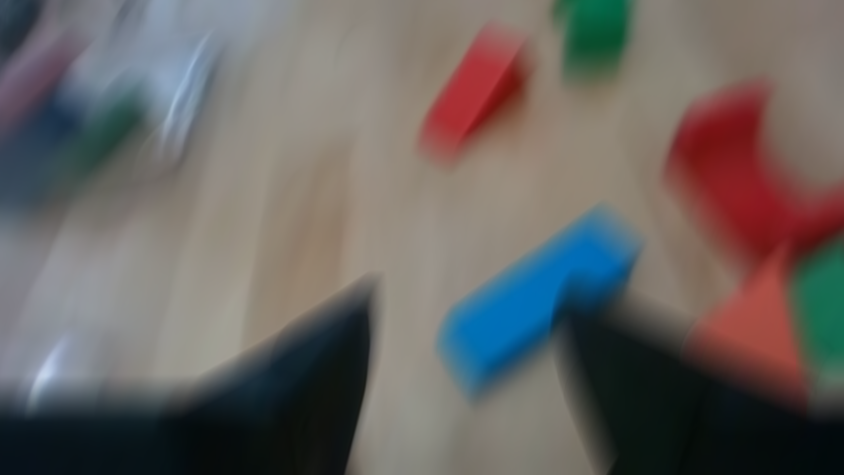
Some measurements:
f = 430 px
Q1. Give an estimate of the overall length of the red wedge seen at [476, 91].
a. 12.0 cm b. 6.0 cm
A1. b. 6.0 cm

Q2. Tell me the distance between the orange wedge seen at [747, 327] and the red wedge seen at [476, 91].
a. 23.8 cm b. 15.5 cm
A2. b. 15.5 cm

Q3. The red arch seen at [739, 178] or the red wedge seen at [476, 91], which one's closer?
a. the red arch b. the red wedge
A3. a. the red arch

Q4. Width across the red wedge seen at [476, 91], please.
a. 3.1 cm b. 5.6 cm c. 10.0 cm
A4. a. 3.1 cm

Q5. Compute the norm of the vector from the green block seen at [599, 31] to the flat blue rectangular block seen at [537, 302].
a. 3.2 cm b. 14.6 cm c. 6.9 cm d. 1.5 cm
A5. b. 14.6 cm

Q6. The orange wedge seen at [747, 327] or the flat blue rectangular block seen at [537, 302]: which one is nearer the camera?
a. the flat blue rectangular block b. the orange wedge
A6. b. the orange wedge

